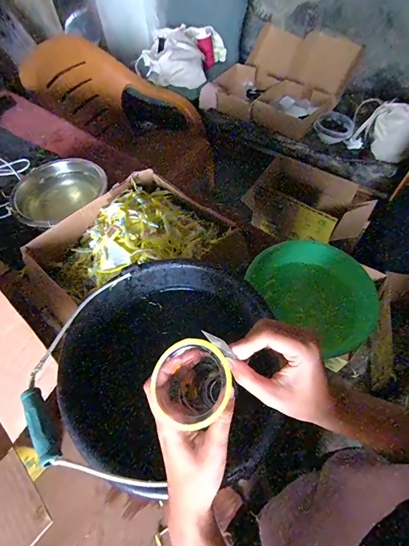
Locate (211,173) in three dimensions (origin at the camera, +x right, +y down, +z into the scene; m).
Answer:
(0.035, -0.498, 1.617)

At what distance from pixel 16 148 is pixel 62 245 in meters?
0.542

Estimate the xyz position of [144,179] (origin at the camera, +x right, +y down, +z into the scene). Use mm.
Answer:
(-135, -209, 722)

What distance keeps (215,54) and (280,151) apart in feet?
2.122

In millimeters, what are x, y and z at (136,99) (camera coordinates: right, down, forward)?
(-325, -824, 1531)

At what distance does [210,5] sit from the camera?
183.5cm

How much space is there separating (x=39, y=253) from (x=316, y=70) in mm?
1624

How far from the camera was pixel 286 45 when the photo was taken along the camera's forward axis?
1.676 metres

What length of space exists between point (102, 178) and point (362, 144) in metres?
1.160

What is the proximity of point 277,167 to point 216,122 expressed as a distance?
1.225 feet

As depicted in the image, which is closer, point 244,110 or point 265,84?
point 244,110

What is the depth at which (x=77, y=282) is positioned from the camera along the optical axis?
0.648m

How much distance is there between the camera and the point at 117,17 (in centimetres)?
209.2

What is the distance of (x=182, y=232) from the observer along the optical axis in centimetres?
63.5

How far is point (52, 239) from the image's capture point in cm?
63.8

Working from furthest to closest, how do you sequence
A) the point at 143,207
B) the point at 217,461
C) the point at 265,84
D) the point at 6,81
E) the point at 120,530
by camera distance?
the point at 265,84
the point at 6,81
the point at 143,207
the point at 120,530
the point at 217,461

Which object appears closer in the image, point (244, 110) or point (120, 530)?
point (120, 530)

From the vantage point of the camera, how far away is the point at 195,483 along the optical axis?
0.261 meters

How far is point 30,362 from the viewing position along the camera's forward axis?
17.60 inches

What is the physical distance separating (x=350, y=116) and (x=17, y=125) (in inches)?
52.82

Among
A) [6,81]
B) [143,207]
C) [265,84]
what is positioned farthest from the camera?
[265,84]

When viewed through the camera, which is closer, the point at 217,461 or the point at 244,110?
the point at 217,461

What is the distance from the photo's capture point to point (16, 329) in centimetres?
46.8
